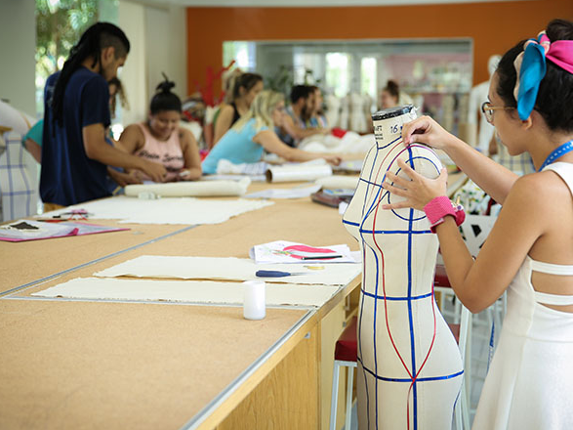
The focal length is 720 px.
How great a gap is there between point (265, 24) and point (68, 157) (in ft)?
26.7

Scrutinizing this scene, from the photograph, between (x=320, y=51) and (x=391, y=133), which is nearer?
(x=391, y=133)

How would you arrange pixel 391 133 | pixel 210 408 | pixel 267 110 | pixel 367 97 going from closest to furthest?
1. pixel 210 408
2. pixel 391 133
3. pixel 267 110
4. pixel 367 97

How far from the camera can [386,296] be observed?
1.74 metres

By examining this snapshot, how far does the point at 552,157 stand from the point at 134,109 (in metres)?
10.0

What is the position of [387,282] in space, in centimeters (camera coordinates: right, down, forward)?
(24, 16, 174)

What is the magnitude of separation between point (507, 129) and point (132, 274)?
1166 millimetres

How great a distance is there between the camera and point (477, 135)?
400 inches

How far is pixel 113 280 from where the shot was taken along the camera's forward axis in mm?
2049

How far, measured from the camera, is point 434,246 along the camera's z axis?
1.71m

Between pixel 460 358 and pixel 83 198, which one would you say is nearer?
pixel 460 358

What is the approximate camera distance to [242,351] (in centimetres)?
142

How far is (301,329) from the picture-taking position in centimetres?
159

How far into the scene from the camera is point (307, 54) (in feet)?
37.8

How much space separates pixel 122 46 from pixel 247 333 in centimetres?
273

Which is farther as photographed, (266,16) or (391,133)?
(266,16)

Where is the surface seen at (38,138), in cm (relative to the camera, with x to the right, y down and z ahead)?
(-153, -47, 450)

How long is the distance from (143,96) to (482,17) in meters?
5.21

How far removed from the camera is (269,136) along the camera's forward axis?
17.1 ft

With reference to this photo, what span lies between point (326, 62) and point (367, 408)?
33.1 feet

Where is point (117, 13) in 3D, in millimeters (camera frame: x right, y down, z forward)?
(-2480, -2964, 10694)

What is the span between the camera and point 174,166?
15.2ft

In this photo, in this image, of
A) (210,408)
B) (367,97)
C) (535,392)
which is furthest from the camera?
(367,97)
